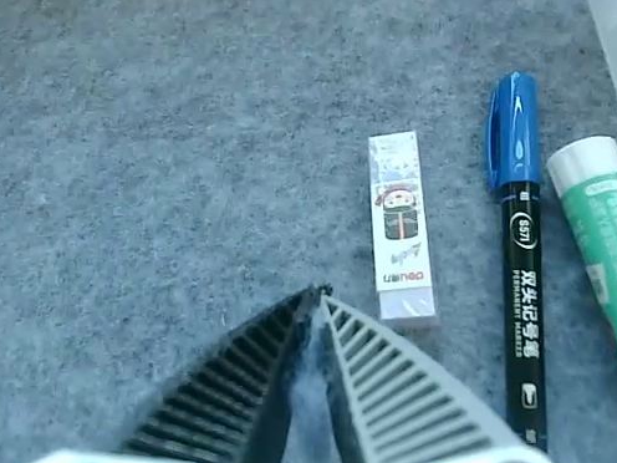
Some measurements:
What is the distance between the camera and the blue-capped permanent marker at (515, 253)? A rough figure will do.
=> 16 cm
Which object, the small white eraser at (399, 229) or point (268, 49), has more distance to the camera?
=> point (268, 49)
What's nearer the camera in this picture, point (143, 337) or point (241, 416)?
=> point (241, 416)
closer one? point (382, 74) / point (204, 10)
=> point (382, 74)
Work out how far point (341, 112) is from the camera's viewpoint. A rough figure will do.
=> 21 cm
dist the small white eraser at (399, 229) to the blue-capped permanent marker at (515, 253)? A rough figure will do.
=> 3 cm
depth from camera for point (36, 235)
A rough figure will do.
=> 22 cm
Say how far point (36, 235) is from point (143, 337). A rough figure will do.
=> 7 cm
